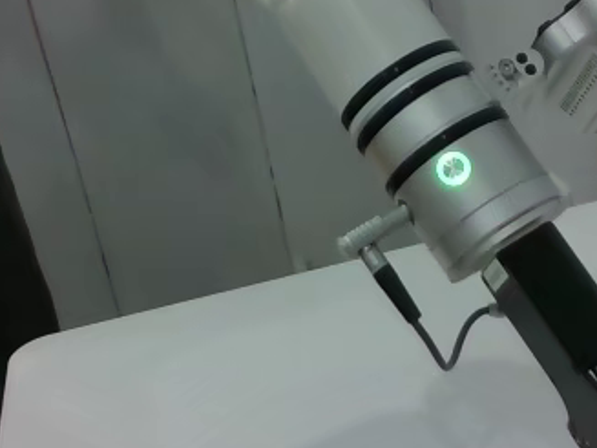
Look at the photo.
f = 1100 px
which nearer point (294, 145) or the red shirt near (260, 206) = No red shirt in view
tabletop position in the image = (251, 423)
